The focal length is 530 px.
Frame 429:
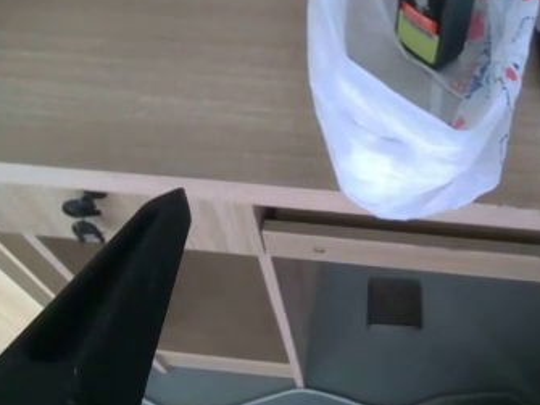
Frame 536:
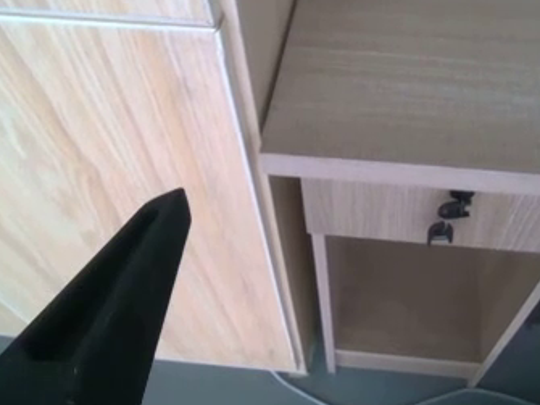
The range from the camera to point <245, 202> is 0.523 meters.
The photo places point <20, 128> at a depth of 0.490 meters.
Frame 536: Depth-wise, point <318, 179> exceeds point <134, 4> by 0.121 meters.
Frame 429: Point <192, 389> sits 1.054 meters from the camera.
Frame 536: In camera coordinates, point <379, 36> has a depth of 0.511 meters.
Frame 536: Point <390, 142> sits 0.432 meters from the camera.
